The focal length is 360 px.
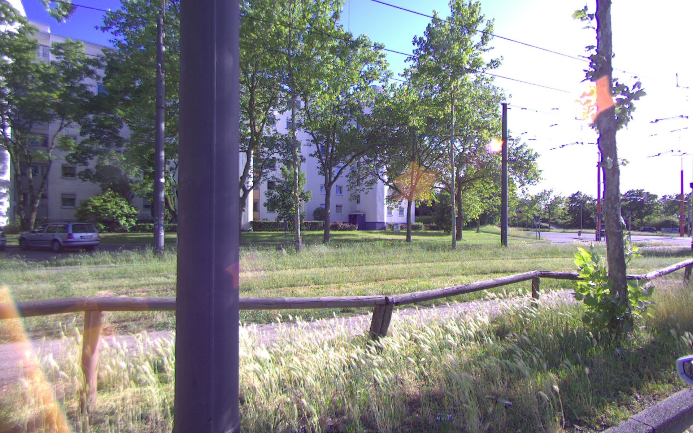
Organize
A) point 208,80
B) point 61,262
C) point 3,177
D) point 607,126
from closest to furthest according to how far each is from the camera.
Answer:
point 208,80 < point 607,126 < point 61,262 < point 3,177

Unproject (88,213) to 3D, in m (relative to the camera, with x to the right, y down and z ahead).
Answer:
(-26.22, -0.54, 35.77)

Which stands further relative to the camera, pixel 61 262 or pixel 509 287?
pixel 61 262

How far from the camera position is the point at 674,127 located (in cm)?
1805

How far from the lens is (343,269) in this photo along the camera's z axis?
9.76 meters

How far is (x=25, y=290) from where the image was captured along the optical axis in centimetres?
658

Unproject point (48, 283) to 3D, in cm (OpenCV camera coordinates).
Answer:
(-618, 127, 730)

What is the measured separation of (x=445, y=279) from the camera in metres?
8.51

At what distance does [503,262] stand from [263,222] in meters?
33.1

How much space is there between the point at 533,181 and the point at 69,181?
147ft

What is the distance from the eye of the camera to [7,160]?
3007 centimetres

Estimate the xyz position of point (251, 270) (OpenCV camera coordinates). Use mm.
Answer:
(-2747, 1369, 9948)

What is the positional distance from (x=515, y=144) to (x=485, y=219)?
3752cm

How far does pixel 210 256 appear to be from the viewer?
35.7ft

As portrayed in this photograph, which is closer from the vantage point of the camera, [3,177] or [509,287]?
[509,287]

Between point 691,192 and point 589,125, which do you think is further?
point 691,192

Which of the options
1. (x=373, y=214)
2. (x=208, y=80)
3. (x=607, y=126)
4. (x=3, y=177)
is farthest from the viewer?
(x=373, y=214)

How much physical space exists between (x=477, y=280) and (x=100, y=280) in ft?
27.5

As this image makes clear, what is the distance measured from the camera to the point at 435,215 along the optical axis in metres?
49.0

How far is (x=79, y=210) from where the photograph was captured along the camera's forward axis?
106 ft

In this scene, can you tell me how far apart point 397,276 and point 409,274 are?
73 centimetres

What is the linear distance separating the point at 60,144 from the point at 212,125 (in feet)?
118

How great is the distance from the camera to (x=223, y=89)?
75.4 inches
